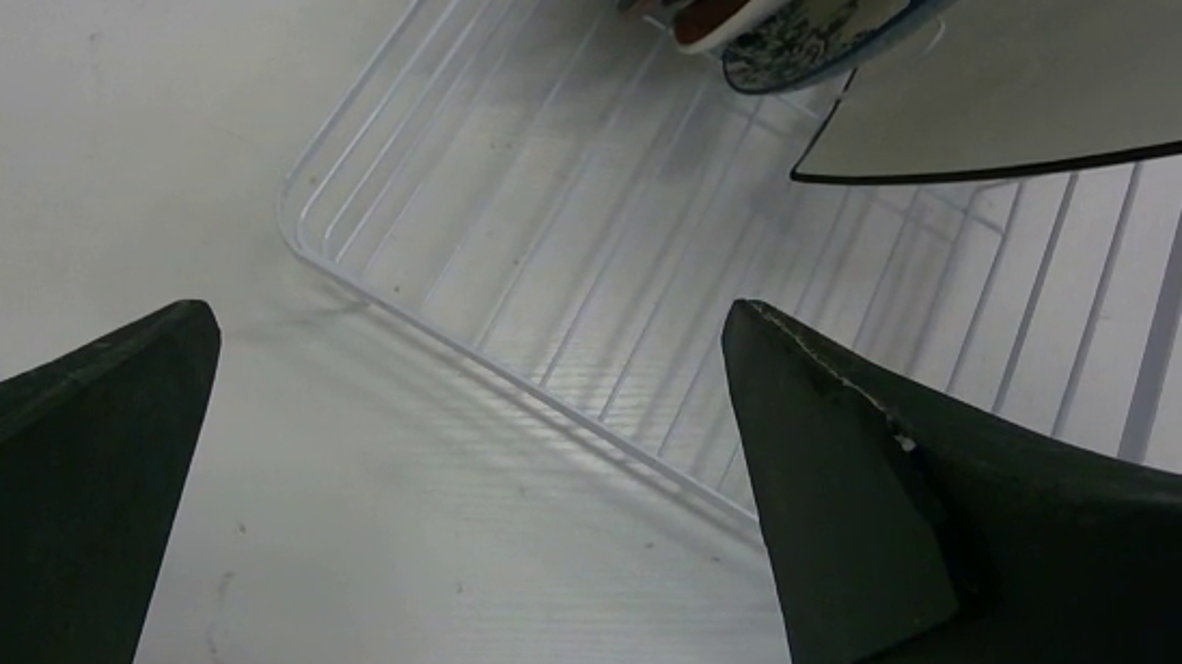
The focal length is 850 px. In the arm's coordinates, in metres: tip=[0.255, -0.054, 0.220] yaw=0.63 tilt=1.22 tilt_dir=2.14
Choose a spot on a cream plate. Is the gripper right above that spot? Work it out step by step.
Cream plate: at (1032, 65)
Where the gripper would land: (395, 434)
Error right in the image: about 0.213 m
Error up in the image: about 0.118 m
Image right, in the arm's axes = (cos(yaw), sin(yaw)) = (cos(0.63), sin(0.63)) = (0.808, 0.589)
Image up, in the arm's axes = (-sin(yaw), cos(yaw)) = (-0.589, 0.808)
Move = error right * image right + error up * image up = 0.213 * (0.808, 0.589) + 0.118 * (-0.589, 0.808) = (0.103, 0.221) m
New position = tip + move = (0.255, -0.054) + (0.103, 0.221) = (0.358, 0.167) m
Length of the move = sqrt(0.103^2 + 0.221^2) = 0.244 m
Lined up (within 0.02 m)? 0.244 >= 0.02, so no
